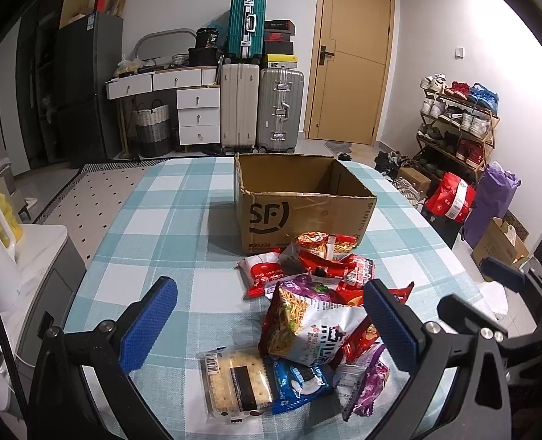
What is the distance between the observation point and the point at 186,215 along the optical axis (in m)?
0.405

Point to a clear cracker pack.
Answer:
(236,384)

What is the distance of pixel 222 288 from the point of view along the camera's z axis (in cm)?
28.6

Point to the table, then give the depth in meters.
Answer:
[160,219], 0.388 meters

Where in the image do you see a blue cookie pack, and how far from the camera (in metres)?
(301,384), 0.169 metres

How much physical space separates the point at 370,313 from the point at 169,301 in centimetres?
10.0

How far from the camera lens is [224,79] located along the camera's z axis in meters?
1.410

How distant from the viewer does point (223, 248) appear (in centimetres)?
34.6

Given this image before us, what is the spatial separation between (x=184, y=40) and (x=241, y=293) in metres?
2.141

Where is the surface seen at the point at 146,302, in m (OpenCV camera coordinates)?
(-0.051, 0.034, 0.077)

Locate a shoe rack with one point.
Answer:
(457, 125)

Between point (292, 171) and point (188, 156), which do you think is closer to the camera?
point (292, 171)

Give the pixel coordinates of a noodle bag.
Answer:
[305, 324]

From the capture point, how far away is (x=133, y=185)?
1299 millimetres

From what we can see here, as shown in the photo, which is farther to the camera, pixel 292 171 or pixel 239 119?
pixel 239 119

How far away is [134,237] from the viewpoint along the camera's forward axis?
34.1 cm

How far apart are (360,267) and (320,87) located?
2217 millimetres

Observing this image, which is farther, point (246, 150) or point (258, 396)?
point (246, 150)

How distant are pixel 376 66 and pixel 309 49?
2.603 ft

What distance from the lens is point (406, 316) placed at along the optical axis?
72 millimetres

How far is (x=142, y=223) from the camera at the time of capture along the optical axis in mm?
372

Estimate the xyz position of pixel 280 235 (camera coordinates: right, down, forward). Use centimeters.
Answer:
(1.3, 2.3, 31.7)
